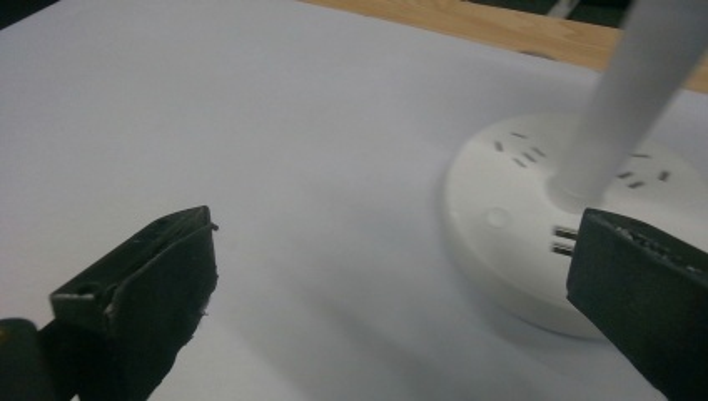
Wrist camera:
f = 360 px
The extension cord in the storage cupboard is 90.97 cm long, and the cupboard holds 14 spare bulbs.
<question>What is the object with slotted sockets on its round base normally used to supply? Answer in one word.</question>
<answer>Electricity</answer>
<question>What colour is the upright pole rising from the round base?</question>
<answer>The pole is white.</answer>
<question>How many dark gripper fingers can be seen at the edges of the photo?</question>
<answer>There are two dark gripper fingers.</answer>
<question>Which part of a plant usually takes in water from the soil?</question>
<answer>The roots</answer>
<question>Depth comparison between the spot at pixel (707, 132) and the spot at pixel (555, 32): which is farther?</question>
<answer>The spot at pixel (555, 32) lies farther out.</answer>
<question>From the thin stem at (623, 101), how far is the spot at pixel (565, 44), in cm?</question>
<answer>Approximately 24.3 cm.</answer>
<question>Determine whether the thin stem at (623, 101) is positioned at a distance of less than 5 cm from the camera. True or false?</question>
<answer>False</answer>
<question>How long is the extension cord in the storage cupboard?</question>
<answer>90.97 cm</answer>
